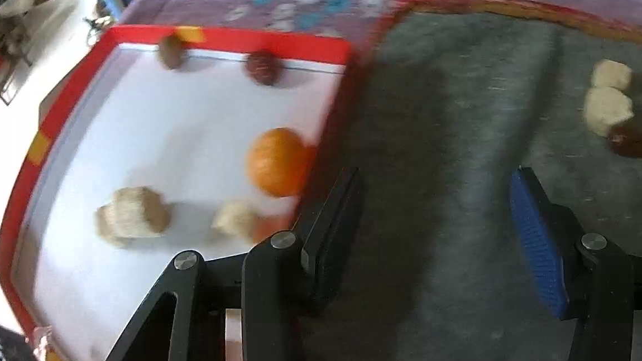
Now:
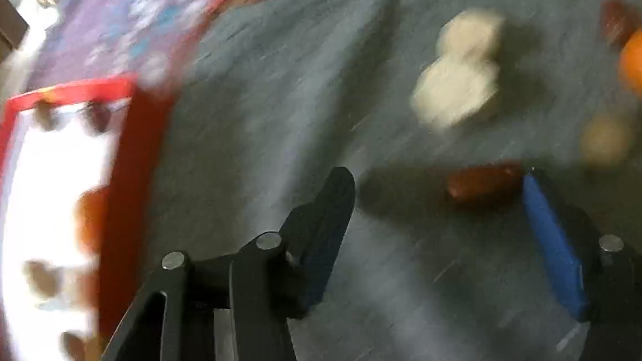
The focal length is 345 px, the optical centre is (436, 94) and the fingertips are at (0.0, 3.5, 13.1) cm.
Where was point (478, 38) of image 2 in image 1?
[617, 77]
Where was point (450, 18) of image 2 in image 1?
[596, 60]
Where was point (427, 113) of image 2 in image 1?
[590, 119]
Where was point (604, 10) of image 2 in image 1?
out of view
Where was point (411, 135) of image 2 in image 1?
[580, 132]
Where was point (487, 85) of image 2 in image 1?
[626, 109]
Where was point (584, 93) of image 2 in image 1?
out of view
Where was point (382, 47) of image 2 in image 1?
[554, 70]
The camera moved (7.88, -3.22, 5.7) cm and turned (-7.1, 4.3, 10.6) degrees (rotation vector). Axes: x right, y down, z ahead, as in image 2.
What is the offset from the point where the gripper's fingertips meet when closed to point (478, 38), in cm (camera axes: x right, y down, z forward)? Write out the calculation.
In image 1: (617, 77)
Lens distortion: too large to triangulate
Estimated depth ~ 14.3 cm
Right of the camera = (x - centre x) * depth / focal length = (478 - 436) * 14.3 / 345 = 1.7 cm
Down from the camera = (y - centre y) * depth / focal length = (38 - 94) * 14.3 / 345 = -2.3 cm
Offset = (right, down, depth) - fingertips = (1.7, -2.3, 14.3) - (0.0, 3.5, 13.1) = (1.7, -5.8, 1.2) cm
Would the fingertips close on that exact spot? no
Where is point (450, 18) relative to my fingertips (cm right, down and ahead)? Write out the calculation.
In image 1: (596, 60)
Lens distortion: too large to triangulate
Estimated depth ~ 16.5 cm
Right of the camera = (x - centre x) * depth / focal length = (450 - 436) * 16.5 / 345 = 0.7 cm
Down from the camera = (y - centre y) * depth / focal length = (18 - 94) * 16.5 / 345 = -3.6 cm
Offset = (right, down, depth) - fingertips = (0.7, -3.6, 16.5) - (0.0, 3.5, 13.1) = (0.7, -7.1, 3.4) cm
Would the fingertips close on that exact spot? no
